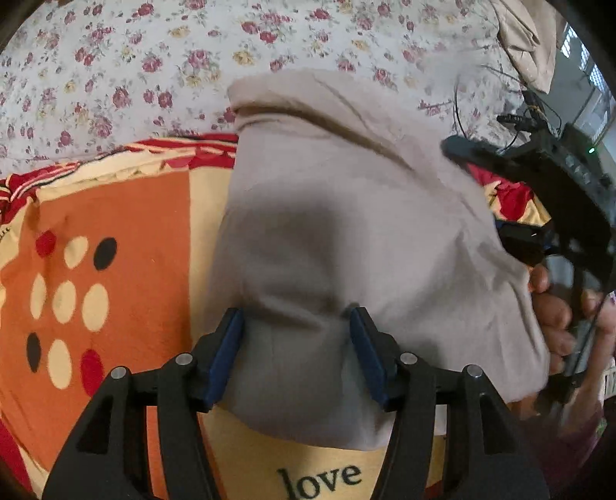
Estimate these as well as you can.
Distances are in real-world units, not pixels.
dist the point at [305, 297] to the point at [354, 299]:
2.6cm
camera range to the grey garment at [347, 215]:
13.5cm
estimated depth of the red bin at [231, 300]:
No red bin in view
range to the point at [432, 309]:
12.9cm
orange-and-yellow blanket (x, y):
[127, 239]
